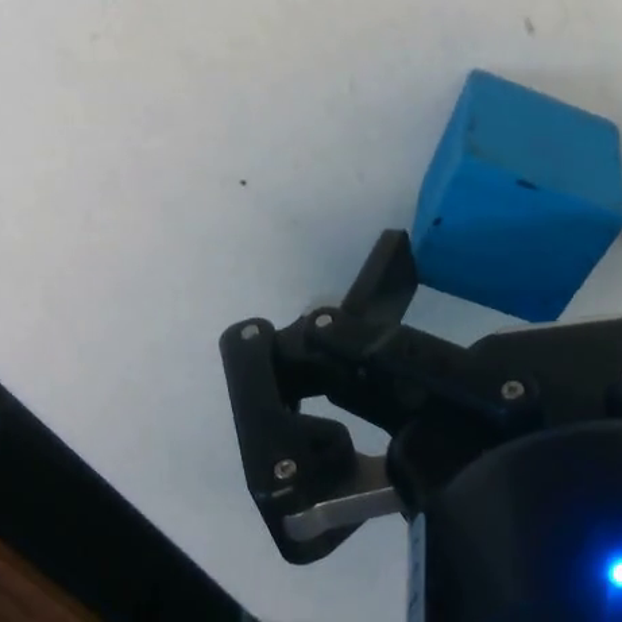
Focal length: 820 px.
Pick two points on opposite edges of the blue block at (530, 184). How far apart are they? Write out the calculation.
Physical size ≈ 6.5 cm
Edges: (483, 304), (563, 103)
Size in pixels = √((563 − 483)² + (304 − 103)²) = 216 px
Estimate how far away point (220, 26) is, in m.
0.251
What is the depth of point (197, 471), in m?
0.427
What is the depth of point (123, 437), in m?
0.412
